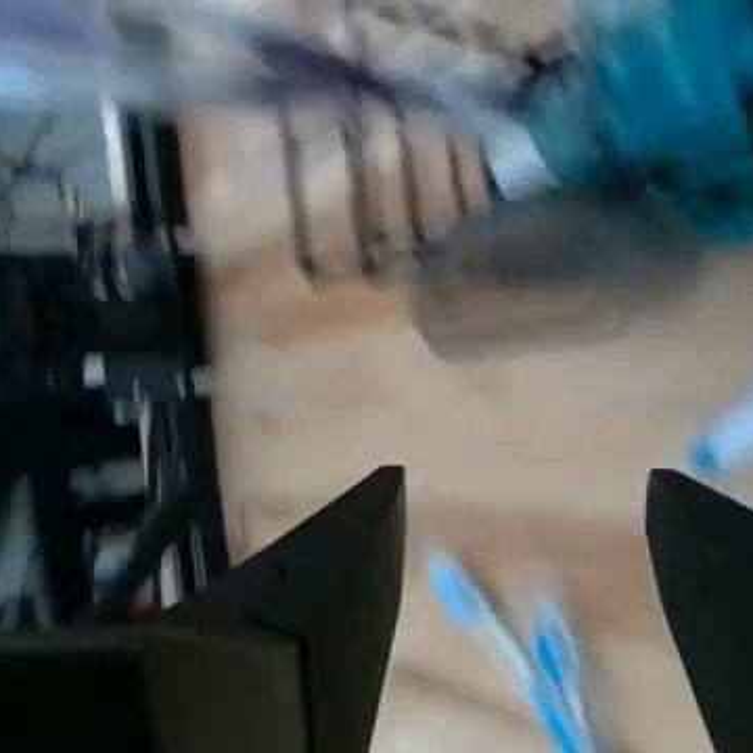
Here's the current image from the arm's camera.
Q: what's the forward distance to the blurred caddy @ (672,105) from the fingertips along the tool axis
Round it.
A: 4 inches
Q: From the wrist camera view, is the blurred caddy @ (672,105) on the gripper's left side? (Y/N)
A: N
